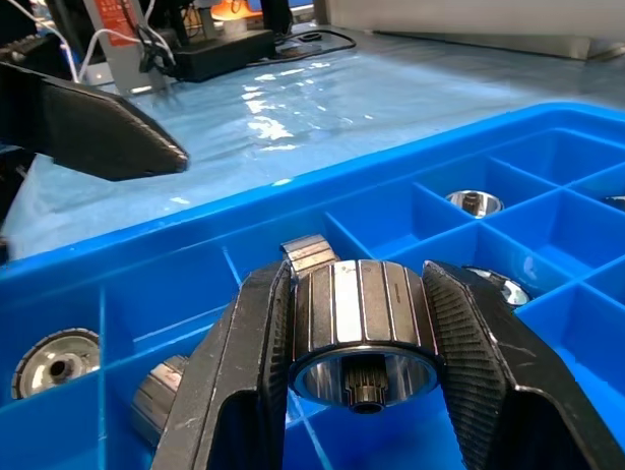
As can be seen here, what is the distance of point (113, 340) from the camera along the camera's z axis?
154mm

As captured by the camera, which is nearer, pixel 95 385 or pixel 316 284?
pixel 316 284

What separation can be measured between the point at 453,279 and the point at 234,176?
0.925ft

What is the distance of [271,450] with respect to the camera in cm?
6.2

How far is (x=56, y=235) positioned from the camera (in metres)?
0.282

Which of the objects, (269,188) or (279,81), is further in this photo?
(279,81)

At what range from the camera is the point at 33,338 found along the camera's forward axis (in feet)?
0.526

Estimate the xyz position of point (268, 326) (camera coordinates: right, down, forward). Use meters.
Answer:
(-0.008, 0.016, 0.068)

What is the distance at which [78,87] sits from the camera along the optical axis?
4.68 inches

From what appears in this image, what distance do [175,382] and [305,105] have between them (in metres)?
0.430

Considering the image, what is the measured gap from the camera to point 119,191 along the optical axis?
0.336 m

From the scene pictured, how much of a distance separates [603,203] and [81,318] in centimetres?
24.1

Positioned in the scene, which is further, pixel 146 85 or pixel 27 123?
pixel 146 85

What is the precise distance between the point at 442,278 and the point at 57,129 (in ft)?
0.405

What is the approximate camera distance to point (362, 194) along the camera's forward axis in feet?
0.660

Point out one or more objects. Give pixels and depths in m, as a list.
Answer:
- ribbed metal roller (364,336): 0.073 m
- blue tray (396,210): 0.215 m

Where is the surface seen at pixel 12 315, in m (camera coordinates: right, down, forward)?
(-0.117, 0.032, 0.154)

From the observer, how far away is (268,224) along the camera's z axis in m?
0.184
